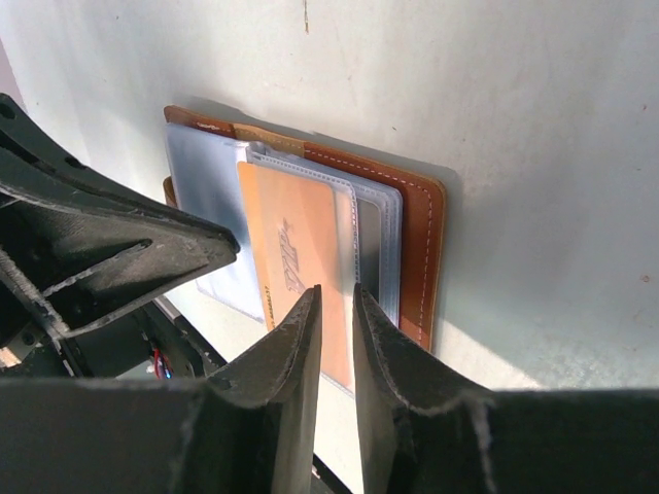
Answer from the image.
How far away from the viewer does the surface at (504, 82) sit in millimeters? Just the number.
99
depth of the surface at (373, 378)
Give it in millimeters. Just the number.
79
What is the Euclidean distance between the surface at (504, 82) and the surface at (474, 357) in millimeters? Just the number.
82
